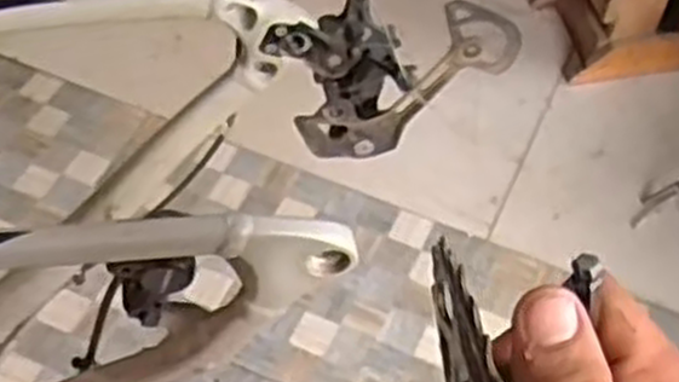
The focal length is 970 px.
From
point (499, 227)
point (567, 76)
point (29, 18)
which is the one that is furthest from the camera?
point (567, 76)

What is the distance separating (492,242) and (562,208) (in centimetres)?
17.9

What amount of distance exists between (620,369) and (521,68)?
1.72m

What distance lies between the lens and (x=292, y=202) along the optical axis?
69.83 inches

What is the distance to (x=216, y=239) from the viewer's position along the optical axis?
1.436 feet

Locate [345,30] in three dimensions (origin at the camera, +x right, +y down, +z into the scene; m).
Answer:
(0.004, -0.097, 0.584)

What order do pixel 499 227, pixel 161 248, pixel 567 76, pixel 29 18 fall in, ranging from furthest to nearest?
pixel 567 76
pixel 499 227
pixel 29 18
pixel 161 248

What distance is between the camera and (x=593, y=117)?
189.2 cm

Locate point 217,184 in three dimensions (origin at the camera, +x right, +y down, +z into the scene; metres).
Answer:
(-0.218, -0.012, 1.736)

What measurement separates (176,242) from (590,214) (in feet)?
4.72

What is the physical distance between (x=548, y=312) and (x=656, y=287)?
1.56 m

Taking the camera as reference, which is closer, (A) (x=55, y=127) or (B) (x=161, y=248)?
(B) (x=161, y=248)

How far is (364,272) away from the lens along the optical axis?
1661 mm

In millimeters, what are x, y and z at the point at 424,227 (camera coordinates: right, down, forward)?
(150, 65, 1715)

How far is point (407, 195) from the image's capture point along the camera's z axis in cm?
178.9

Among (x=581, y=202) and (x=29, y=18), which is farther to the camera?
(x=581, y=202)

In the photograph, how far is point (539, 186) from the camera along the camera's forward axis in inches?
70.23

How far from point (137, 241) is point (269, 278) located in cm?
6.8

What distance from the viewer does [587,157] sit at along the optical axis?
6.048 feet

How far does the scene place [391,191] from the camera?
1.79 meters

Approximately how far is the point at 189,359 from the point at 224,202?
1207 mm

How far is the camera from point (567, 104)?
1.91 meters

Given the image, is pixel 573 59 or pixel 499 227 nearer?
pixel 499 227
